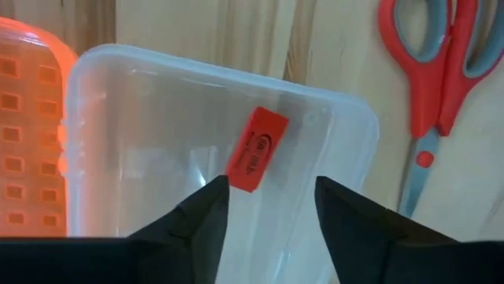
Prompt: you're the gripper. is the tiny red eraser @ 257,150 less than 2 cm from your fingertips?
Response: nope

